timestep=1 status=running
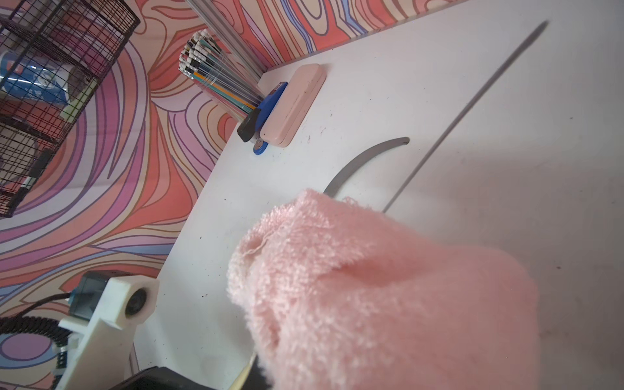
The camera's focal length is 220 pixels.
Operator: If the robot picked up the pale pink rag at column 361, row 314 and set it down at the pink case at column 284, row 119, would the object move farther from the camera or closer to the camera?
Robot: Farther.
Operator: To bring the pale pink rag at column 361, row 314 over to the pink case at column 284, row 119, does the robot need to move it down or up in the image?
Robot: Up.
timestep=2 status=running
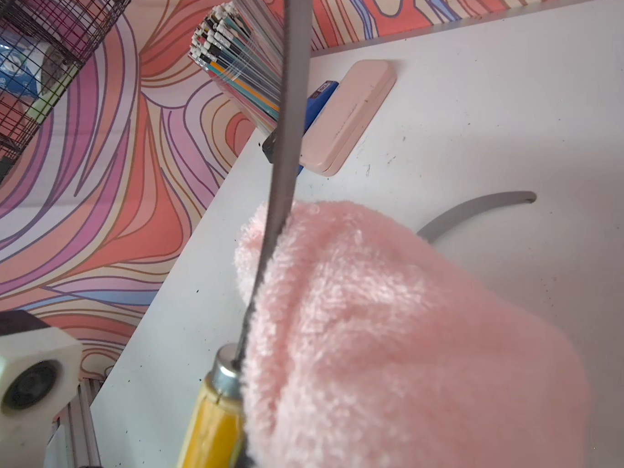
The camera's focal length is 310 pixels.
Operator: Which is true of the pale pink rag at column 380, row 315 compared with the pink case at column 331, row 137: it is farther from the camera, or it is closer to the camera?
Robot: Closer.
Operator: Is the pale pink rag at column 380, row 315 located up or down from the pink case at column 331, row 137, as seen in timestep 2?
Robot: Down.
